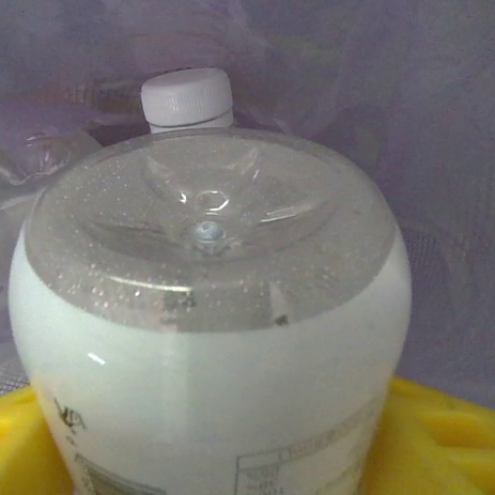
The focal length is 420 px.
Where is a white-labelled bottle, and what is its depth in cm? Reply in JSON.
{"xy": [206, 335], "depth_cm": 5.1}
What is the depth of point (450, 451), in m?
0.060
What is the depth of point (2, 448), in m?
0.062
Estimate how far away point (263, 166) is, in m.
0.081
